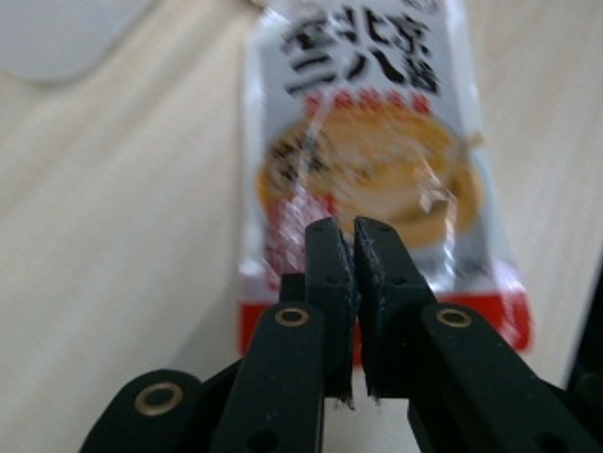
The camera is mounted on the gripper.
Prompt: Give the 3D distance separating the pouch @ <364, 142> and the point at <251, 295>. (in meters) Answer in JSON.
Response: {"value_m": 0.063}

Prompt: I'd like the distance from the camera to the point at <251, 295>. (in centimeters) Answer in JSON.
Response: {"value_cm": 13.1}

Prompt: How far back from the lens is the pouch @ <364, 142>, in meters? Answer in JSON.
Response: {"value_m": 0.138}

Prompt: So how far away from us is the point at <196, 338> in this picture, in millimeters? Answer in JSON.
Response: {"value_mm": 131}

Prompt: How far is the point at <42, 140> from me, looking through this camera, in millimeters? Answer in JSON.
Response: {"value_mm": 150}

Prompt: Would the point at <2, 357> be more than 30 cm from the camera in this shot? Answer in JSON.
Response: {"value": false}

